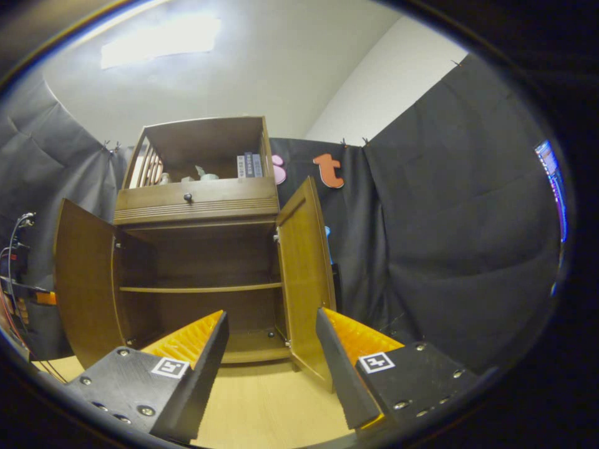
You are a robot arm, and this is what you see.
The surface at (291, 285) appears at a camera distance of 501 millimetres.
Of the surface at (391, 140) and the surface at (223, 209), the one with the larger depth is the surface at (391, 140).
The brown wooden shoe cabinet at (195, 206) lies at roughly 522 millimetres from the camera.
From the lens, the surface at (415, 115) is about 972 millimetres away.
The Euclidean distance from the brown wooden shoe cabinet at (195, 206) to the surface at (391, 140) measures 1345 millimetres.
